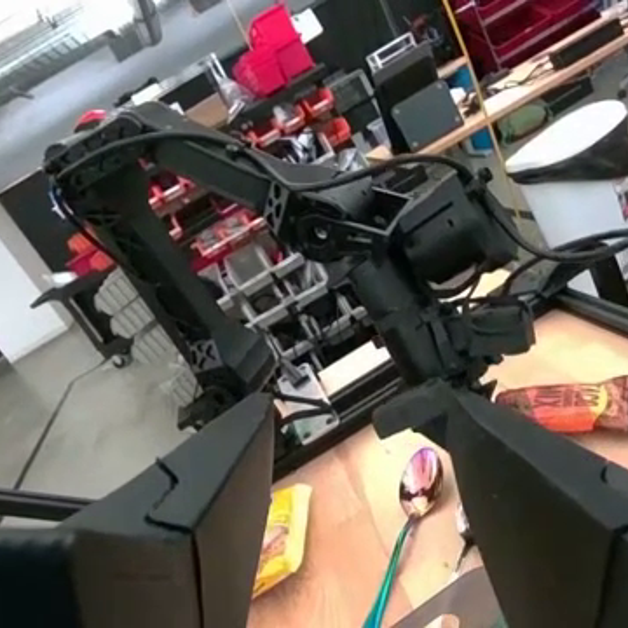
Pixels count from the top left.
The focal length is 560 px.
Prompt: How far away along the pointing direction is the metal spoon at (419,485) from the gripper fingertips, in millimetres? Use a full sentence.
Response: Moving straight along its axis, the tool tip reaches the level of the metal spoon at (419,485) after 314 millimetres.

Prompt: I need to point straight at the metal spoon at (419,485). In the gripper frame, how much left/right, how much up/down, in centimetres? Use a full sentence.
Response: In the gripper frame, pointing the fingers straight at the metal spoon at (419,485) calls for a shift of 9.0 centimetres right and 25.5 centimetres down.

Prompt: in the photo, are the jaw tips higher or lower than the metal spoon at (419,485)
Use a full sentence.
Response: In the photo, the jaw tips appear higher than the metal spoon at (419,485).

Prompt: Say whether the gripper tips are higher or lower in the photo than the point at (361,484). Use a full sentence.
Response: In the photo, the gripper tips appear higher than the point at (361,484).

